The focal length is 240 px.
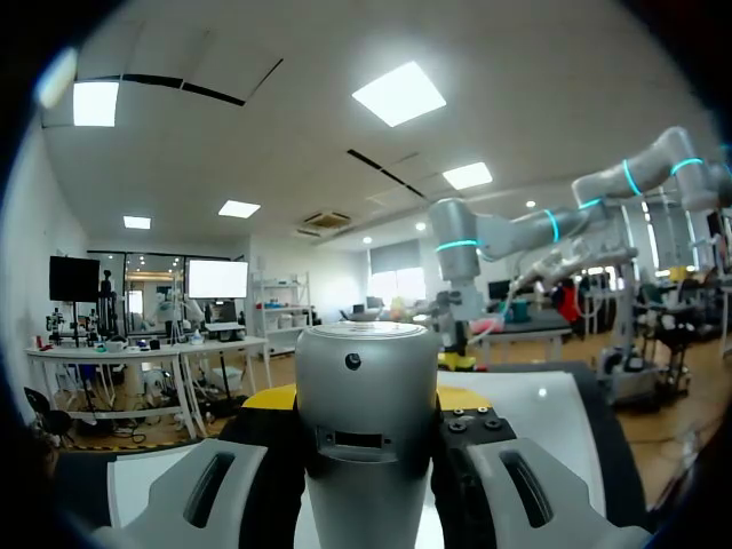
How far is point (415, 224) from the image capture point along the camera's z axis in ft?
15.652

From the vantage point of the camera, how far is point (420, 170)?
289.9 centimetres

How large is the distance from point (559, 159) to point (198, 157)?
14.582ft

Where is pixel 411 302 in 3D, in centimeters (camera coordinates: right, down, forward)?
(88.3, 43.8, 536.0)

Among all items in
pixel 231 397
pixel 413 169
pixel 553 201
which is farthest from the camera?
pixel 553 201

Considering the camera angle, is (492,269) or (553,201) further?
(492,269)

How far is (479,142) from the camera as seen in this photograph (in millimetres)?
2198

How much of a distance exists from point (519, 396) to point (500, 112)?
243.0 cm

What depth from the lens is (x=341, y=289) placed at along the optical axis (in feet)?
20.501

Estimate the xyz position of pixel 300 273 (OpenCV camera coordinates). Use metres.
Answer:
(-1.653, -0.208, 5.455)

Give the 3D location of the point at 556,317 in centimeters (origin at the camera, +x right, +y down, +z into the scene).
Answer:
(149.5, 27.9, 153.2)

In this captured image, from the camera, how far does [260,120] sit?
5.404ft

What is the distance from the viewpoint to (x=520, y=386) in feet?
1.614

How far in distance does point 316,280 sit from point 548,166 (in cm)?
530.9

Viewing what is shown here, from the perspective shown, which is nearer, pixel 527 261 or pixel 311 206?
pixel 311 206

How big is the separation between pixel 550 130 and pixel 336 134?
7.749ft

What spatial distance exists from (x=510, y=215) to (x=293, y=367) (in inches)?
196.87

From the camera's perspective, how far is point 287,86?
132.0cm

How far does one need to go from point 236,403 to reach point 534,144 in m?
4.336

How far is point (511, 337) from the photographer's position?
1302mm

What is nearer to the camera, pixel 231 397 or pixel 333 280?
pixel 231 397

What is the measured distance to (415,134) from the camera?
84.08 inches

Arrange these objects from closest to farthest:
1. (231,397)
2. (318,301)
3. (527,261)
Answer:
(231,397)
(527,261)
(318,301)
